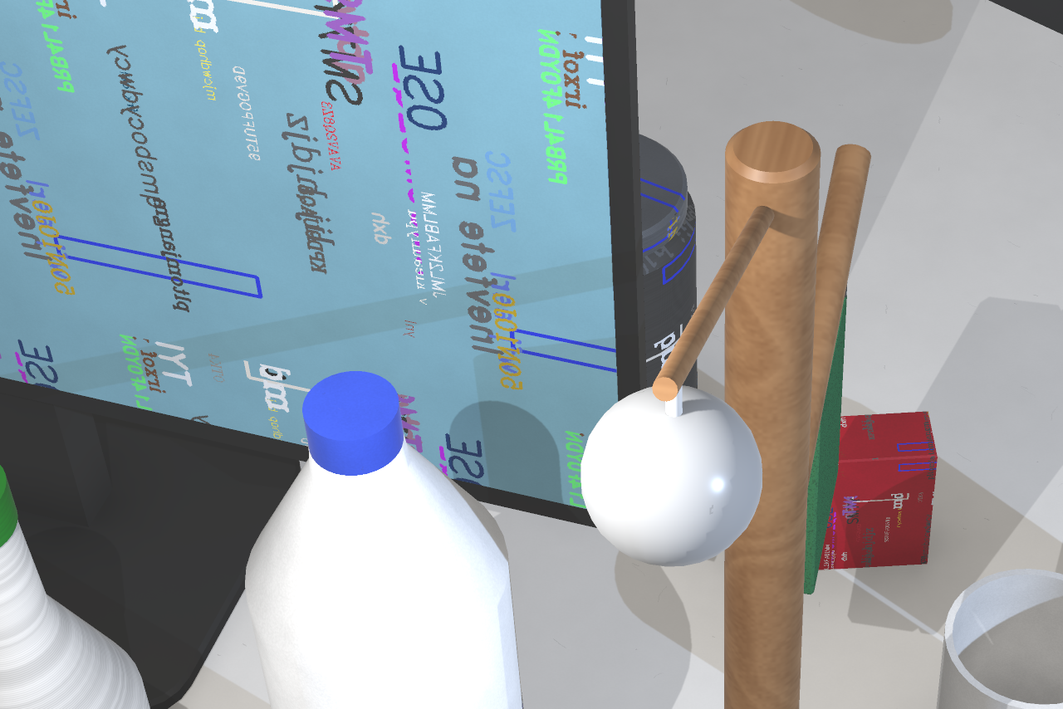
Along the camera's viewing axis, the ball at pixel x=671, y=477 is 49.6 centimeters out.
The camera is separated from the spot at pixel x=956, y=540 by 108.0 centimeters.
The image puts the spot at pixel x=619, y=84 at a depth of 79.1 centimeters.
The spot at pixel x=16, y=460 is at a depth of 108.4 centimeters.
